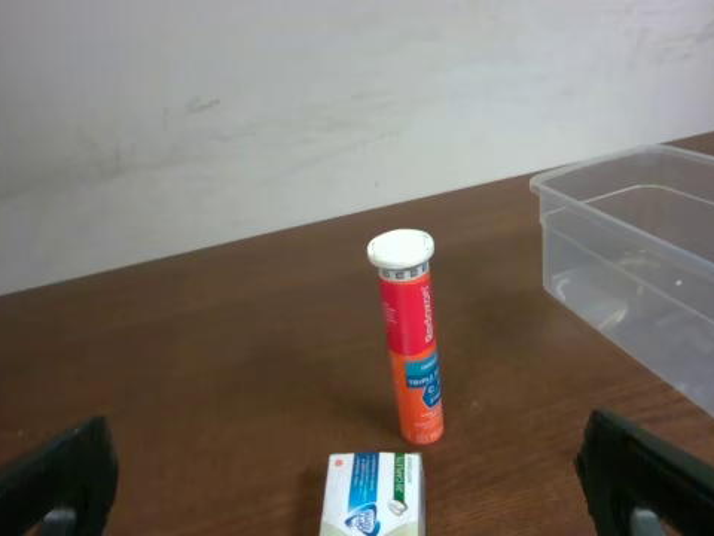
The depth at the surface at x=37, y=377 is 43.0 centimetres.
The image puts the surface at x=438, y=145 at a depth of 62.3 centimetres.
The surface at x=527, y=57 lies at roughly 59.4 centimetres from the camera.
The camera's distance to the surface at x=586, y=195 is greater than its distance to the surface at x=497, y=431 by 10.1 centimetres.
The camera is separated from the surface at x=621, y=294 by 32.9 centimetres.
The range from the camera to the surface at x=235, y=186 is 59.9 centimetres.
